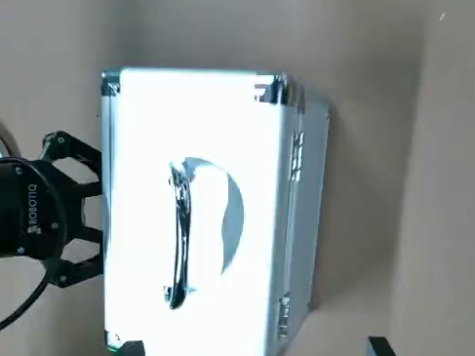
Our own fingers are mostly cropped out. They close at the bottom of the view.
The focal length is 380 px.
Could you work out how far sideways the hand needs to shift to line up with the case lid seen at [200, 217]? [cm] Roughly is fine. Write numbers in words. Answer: Five centimetres left
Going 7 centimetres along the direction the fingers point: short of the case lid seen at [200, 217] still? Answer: Yes
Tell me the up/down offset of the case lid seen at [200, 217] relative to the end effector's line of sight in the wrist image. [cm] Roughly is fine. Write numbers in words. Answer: Three centimetres up
